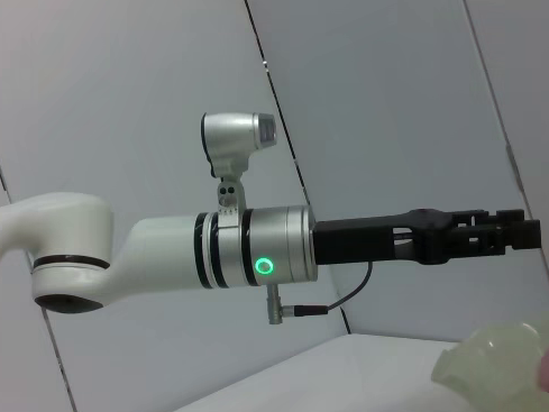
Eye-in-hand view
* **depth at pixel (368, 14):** 783 mm.
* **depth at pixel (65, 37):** 892 mm.
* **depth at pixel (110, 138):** 906 mm.
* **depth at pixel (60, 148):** 878 mm.
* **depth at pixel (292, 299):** 996 mm.
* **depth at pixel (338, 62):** 857 mm.
